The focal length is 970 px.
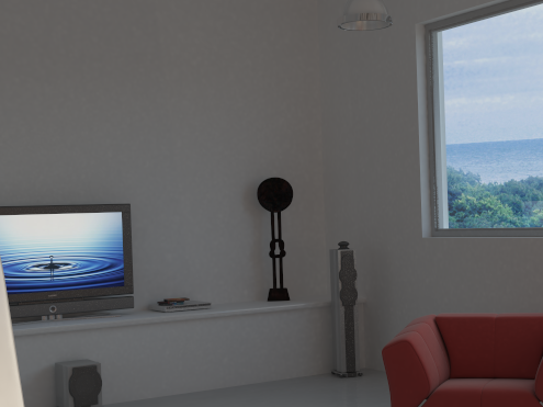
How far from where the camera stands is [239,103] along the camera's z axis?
29.6 ft

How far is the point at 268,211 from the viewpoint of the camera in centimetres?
912

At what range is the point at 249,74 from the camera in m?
9.07

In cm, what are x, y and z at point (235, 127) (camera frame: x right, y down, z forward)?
(-33, -69, 898)

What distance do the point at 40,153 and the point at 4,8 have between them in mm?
1178

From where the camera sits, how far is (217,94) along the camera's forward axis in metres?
8.90

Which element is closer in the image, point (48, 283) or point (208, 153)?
point (48, 283)

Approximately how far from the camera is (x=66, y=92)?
8.20m

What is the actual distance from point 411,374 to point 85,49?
4279mm

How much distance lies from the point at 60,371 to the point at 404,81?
3674mm

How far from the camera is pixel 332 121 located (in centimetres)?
928

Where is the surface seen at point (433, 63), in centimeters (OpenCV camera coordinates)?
(137, -118, 816)

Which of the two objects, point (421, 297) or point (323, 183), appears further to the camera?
point (323, 183)

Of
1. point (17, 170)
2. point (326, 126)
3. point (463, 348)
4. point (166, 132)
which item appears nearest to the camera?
point (463, 348)

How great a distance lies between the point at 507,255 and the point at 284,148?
2.74 metres

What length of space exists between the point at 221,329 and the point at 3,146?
2288 millimetres

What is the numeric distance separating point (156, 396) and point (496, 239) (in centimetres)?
298

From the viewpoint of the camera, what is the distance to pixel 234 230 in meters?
8.94

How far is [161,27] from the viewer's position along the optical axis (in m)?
8.65

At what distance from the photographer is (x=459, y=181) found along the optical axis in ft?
25.9

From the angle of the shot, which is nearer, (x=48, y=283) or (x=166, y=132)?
(x=48, y=283)

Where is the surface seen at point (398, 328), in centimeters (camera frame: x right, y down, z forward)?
(111, 110, 844)

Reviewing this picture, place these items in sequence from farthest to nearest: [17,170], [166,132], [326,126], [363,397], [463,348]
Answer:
[326,126]
[166,132]
[17,170]
[363,397]
[463,348]
